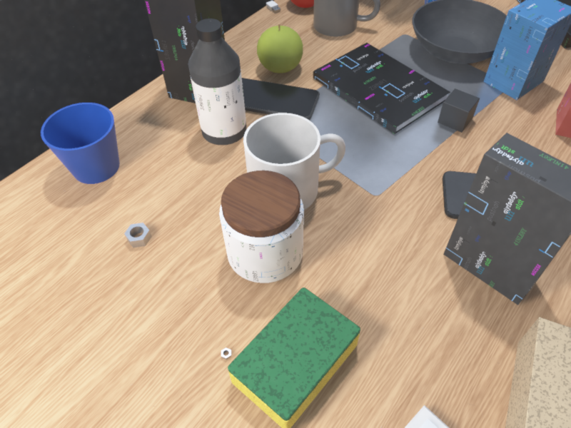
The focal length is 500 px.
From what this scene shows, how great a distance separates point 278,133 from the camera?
0.63m

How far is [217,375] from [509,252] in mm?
319

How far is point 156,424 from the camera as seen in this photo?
47.1 centimetres

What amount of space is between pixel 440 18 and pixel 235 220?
0.59 metres

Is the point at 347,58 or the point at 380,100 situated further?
the point at 347,58

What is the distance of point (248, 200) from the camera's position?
20.10 inches

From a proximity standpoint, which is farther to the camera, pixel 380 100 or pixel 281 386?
pixel 380 100

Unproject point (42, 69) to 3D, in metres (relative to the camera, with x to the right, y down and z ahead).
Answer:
(-0.395, -0.235, 0.812)

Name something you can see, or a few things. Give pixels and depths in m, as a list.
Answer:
- mug (290, 147): 0.652 m
- block (458, 110): 0.690 m
- phone (278, 98): 0.754 m
- sponge (294, 357): 0.471 m

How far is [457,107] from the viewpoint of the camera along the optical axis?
0.69 meters

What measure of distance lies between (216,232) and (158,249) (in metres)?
0.07

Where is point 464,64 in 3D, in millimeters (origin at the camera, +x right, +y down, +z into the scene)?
(291, -243, 813)

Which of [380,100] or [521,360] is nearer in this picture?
[521,360]

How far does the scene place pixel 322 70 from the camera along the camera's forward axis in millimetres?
788

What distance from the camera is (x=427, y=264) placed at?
577mm

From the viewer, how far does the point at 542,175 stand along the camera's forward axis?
0.44 m

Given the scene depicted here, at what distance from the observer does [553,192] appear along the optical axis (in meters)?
0.43

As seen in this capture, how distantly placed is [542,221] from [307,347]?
24.4 cm
